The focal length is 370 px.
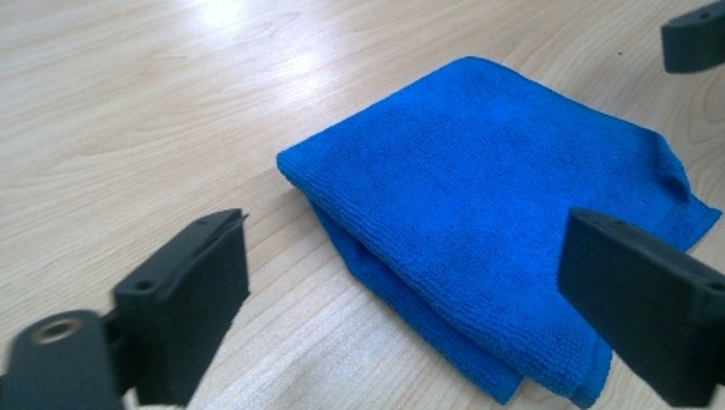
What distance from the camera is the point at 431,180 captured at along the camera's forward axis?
17.2 cm

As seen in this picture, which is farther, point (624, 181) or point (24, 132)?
point (24, 132)

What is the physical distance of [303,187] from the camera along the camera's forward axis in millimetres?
164

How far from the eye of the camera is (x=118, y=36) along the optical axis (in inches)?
10.71

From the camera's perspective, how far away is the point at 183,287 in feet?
0.214

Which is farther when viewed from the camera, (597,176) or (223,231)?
(597,176)

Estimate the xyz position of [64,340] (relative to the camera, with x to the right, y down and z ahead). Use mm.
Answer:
(-44, 20, 54)

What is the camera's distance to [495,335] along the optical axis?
12.7cm

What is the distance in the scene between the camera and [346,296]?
0.526ft

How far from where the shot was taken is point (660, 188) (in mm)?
177

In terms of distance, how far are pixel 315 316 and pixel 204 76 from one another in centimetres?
18.4

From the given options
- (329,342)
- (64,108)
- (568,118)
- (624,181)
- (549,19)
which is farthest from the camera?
(549,19)

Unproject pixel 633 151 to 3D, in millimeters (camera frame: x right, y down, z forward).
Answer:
(137, -27, 186)

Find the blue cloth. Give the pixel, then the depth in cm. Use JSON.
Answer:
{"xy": [503, 222], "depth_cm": 16.1}

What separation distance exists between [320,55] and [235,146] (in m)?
0.101

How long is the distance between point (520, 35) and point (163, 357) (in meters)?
0.321

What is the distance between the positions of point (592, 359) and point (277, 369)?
111 mm

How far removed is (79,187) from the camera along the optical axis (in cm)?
19.0
